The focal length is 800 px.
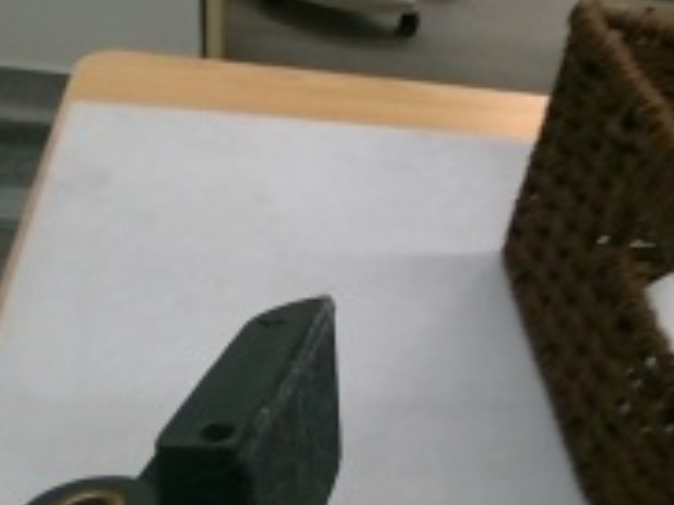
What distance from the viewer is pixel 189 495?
0.235ft

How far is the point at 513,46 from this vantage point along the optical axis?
2074mm

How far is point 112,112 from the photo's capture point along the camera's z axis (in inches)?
17.10

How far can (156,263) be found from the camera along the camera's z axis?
347 millimetres

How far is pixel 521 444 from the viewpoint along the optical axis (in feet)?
0.95

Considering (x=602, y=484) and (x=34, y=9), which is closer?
(x=602, y=484)

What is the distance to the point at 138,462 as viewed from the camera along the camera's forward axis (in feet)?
0.88

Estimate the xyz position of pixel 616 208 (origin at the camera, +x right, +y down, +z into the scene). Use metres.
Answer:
(0.094, -0.015, 0.260)

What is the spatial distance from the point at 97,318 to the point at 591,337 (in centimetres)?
18.5

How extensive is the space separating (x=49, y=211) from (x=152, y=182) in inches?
1.85

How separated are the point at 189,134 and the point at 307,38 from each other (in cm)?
157.0

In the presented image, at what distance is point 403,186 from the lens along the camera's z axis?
1.356 feet

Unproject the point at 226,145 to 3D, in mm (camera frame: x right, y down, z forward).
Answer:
(-53, -53, 422)

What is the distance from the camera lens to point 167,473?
72 millimetres

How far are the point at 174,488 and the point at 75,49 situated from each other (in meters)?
1.57

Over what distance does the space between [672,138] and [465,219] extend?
17.1 centimetres

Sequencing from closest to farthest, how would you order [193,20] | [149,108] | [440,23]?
[149,108]
[193,20]
[440,23]

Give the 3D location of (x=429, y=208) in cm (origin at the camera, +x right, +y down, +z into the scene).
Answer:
(4.7, -2.2, 40.1)

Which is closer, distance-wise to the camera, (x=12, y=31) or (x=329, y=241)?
(x=329, y=241)

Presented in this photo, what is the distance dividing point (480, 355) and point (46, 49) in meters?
1.39

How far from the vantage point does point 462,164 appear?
1.435ft

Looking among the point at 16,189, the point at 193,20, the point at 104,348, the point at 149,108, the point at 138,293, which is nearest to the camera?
the point at 104,348

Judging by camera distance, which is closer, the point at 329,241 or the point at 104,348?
the point at 104,348
